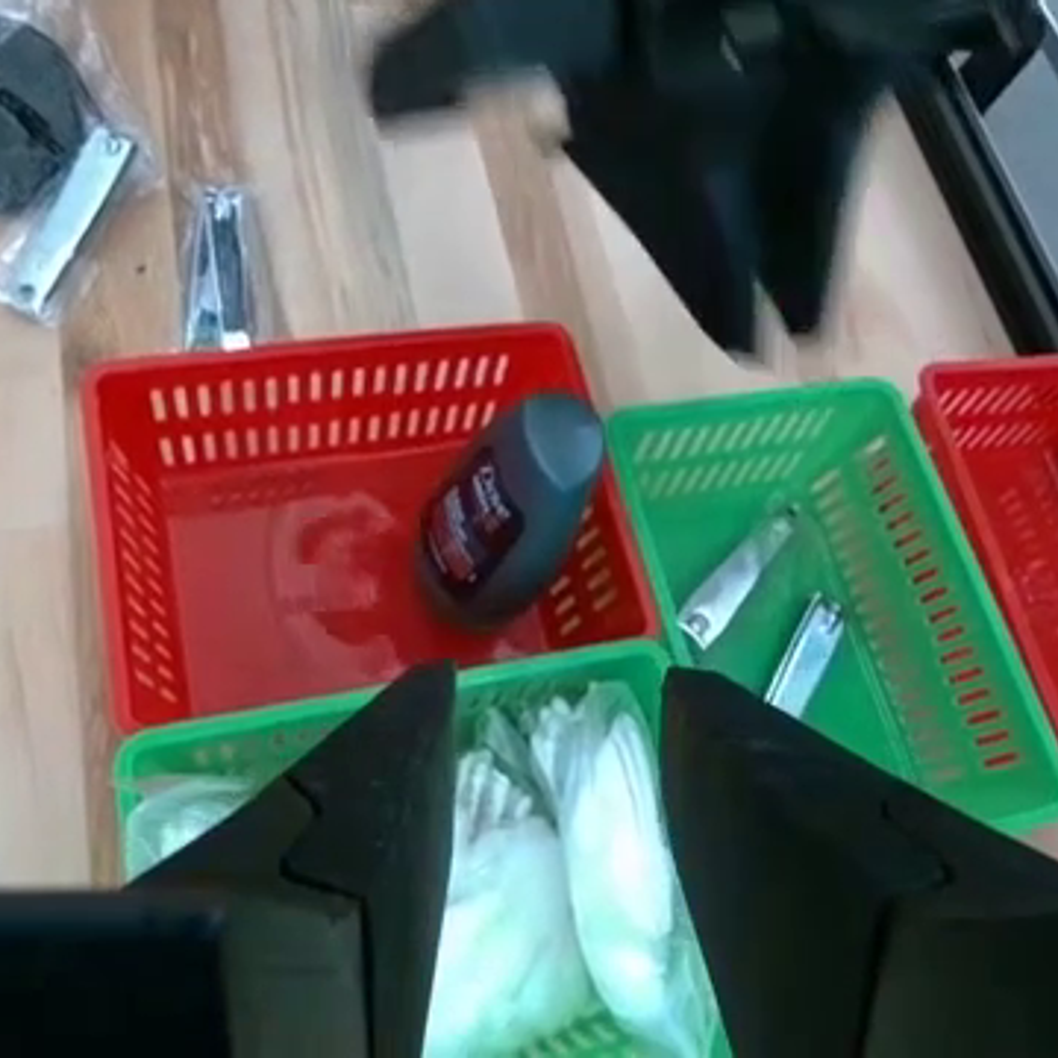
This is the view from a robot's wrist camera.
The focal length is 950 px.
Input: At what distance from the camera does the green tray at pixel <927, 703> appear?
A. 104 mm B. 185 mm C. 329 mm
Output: C.
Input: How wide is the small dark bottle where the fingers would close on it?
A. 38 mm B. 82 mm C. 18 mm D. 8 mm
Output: A.
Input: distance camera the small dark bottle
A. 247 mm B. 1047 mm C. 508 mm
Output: A.
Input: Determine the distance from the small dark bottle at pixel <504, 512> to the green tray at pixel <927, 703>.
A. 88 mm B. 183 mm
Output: B.
